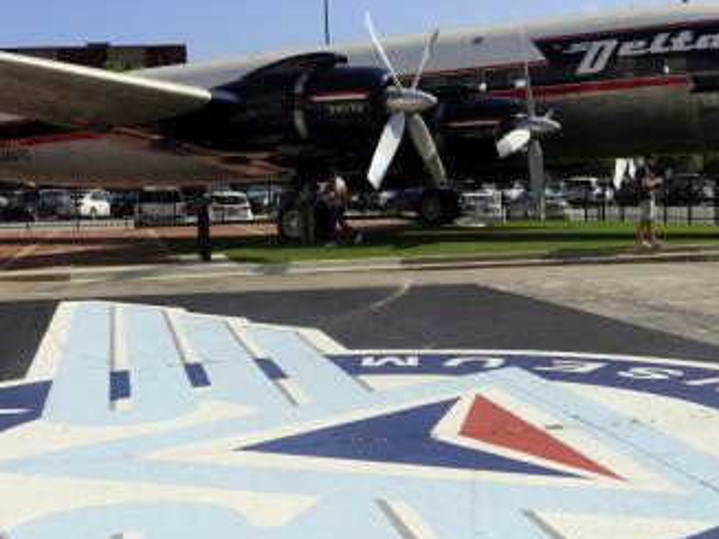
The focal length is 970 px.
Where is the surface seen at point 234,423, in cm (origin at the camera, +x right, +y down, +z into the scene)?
(-86, 106, 668)

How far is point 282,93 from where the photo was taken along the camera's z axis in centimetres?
2035

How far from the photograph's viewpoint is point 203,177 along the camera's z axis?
26.3 metres

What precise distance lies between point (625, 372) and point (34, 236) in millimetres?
29808

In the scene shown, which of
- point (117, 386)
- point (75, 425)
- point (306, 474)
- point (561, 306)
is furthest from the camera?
point (561, 306)

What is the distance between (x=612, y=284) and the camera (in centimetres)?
1489

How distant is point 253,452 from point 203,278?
38.4 ft

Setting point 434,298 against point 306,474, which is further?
point 434,298

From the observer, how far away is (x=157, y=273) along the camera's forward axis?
17.5m

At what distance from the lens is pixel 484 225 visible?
2944 cm

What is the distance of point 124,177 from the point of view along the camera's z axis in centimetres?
2678

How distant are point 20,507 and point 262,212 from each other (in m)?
49.2

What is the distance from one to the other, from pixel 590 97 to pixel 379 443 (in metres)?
17.7

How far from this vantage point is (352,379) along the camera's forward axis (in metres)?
8.10

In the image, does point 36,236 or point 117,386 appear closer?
point 117,386

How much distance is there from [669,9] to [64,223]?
35871 mm

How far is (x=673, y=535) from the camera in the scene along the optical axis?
4395mm

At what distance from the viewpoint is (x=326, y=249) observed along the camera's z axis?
20.9m

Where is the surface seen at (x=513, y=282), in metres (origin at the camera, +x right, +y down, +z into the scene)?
(2.49, 0.21, 15.62)

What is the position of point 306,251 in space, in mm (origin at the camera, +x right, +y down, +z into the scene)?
(-1117, -376, 20504)

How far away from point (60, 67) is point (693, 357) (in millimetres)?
13803

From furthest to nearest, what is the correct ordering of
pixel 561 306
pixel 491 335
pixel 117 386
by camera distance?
pixel 561 306
pixel 491 335
pixel 117 386

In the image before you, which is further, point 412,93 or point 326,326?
point 412,93
